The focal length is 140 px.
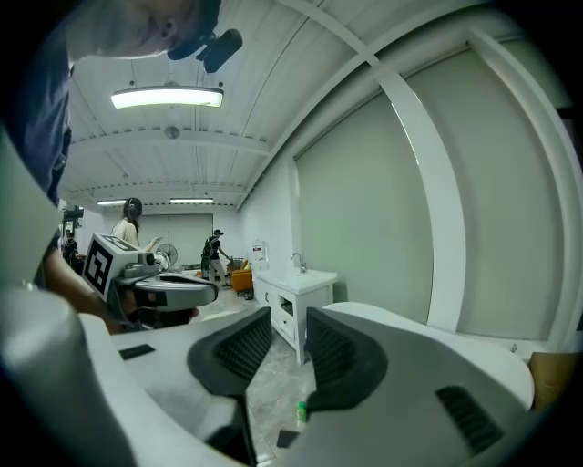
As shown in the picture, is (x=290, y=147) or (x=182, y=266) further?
(x=182, y=266)

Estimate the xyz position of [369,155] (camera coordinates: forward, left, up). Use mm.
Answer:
(1017, -683, 714)

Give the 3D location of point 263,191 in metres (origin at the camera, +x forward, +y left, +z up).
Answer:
(2.676, 0.578, 0.916)

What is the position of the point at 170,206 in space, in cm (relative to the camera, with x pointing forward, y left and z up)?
(356.3, 396.0, 96.6)

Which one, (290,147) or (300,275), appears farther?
(290,147)

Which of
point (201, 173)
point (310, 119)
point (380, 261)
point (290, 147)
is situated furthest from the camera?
point (201, 173)

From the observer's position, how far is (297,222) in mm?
1898

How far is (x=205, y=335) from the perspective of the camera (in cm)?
6.0

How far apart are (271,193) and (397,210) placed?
6.395 ft

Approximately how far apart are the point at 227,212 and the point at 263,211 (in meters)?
2.45

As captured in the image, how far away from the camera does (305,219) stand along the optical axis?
1.82 m

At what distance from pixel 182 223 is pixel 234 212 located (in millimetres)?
1817

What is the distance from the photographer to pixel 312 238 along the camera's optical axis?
1.71 metres

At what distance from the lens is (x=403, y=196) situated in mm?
828

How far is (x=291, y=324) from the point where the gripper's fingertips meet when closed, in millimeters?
1215

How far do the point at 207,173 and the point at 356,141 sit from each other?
282.8cm

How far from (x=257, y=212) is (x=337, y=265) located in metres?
2.25

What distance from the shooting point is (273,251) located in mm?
2346

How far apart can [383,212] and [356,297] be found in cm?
82.0

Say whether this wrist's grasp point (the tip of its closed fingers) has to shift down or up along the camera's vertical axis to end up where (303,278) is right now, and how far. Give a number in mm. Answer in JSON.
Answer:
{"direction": "down", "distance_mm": 353}

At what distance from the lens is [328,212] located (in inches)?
58.23

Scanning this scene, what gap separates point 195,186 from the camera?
277.1 centimetres

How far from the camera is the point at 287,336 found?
1.15 m

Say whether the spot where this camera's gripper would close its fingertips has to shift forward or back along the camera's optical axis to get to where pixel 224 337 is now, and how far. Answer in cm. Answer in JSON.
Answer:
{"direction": "back", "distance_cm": 4.7}

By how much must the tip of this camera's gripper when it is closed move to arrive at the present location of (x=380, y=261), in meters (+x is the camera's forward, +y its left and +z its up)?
(0.893, -0.727, -0.152)

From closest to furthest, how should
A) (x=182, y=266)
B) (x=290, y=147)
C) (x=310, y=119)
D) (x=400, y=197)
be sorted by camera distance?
(x=400, y=197) → (x=310, y=119) → (x=290, y=147) → (x=182, y=266)

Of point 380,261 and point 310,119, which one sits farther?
point 310,119
